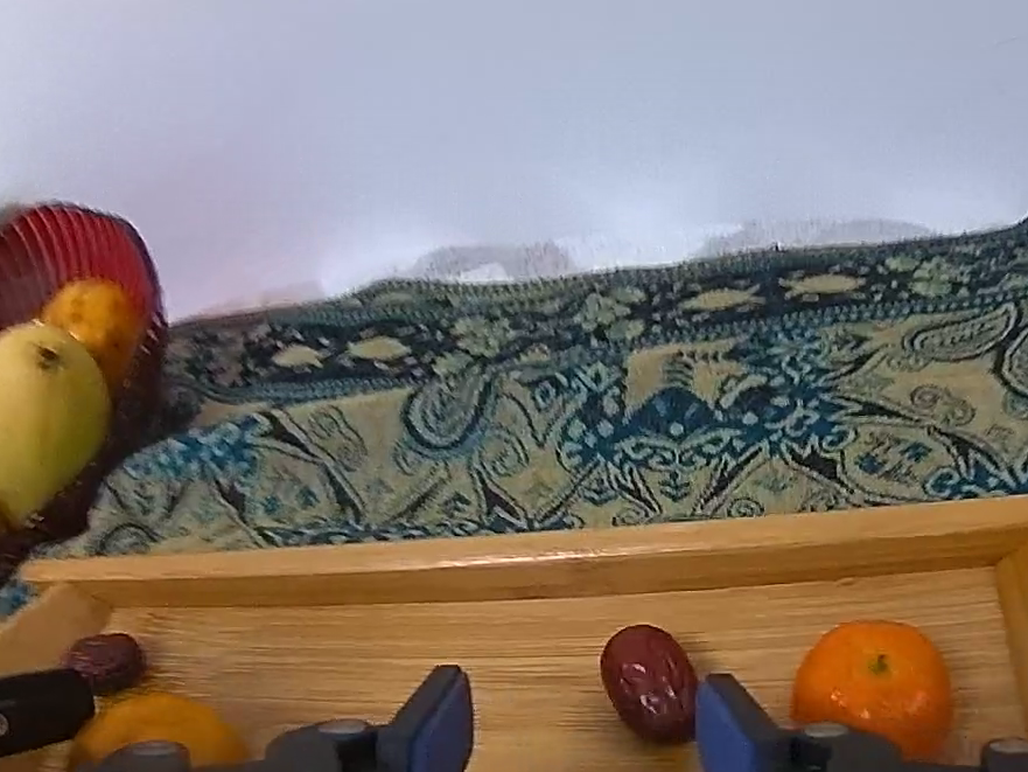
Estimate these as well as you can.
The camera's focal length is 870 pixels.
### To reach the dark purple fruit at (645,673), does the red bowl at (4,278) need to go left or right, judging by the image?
Right

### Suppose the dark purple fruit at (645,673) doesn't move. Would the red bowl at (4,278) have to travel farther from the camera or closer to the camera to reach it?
Closer

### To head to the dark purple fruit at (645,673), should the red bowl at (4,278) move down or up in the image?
Down

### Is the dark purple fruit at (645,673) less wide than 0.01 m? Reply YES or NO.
NO

